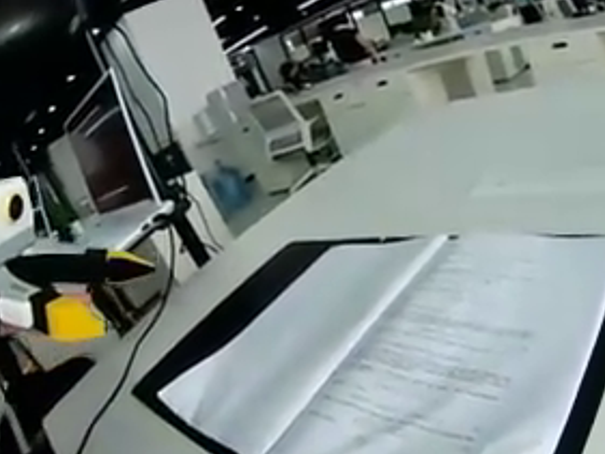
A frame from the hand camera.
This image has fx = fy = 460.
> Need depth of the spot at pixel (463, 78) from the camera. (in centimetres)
It's about 308.3 cm away.
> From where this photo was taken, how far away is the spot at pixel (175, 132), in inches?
About 174.1 in.
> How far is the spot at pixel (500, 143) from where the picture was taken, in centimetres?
Around 69.1 cm.
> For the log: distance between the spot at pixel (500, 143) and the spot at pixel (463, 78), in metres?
Looks like 2.710 m.
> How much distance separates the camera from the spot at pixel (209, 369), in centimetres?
45.9 cm, roughly.
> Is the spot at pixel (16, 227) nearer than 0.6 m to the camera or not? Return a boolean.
true
